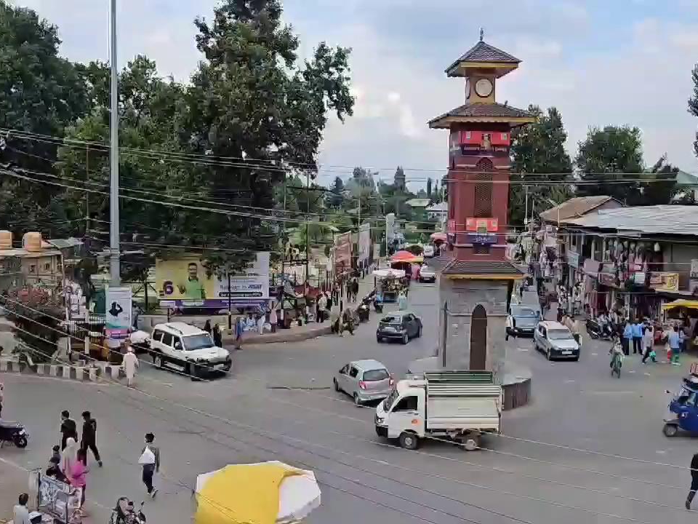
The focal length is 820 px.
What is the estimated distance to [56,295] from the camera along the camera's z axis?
96.6 feet

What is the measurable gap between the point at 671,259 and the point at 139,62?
104ft

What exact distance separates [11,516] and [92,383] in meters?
11.2

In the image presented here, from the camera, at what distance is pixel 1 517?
15115mm

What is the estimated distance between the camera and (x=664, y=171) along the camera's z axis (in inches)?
2658

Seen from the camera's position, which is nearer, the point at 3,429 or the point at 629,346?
the point at 3,429

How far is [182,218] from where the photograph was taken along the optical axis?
35861mm

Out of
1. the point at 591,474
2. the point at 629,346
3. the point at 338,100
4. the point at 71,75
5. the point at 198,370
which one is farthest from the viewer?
the point at 71,75

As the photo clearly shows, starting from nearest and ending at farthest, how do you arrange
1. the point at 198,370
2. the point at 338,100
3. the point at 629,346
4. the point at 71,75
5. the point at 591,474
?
the point at 591,474 < the point at 198,370 < the point at 629,346 < the point at 338,100 < the point at 71,75

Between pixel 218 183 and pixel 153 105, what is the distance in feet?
25.8

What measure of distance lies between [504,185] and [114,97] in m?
14.3

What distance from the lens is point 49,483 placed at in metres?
14.4

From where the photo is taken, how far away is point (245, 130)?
34.6 metres

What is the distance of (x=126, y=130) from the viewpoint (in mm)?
43297

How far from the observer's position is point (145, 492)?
54.1ft

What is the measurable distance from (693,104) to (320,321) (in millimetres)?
31203

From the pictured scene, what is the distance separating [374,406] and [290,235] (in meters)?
41.4

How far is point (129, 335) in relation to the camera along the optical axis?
28.5 meters

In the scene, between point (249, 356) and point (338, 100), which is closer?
point (249, 356)

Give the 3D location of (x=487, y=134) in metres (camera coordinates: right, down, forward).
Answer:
(4.21, -3.87, 24.62)

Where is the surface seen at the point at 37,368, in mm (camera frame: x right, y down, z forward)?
(-10154, 3475, 26955)

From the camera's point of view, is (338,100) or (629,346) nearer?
(629,346)

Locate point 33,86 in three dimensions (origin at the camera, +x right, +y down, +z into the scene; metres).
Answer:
(-18.75, -10.45, 49.20)
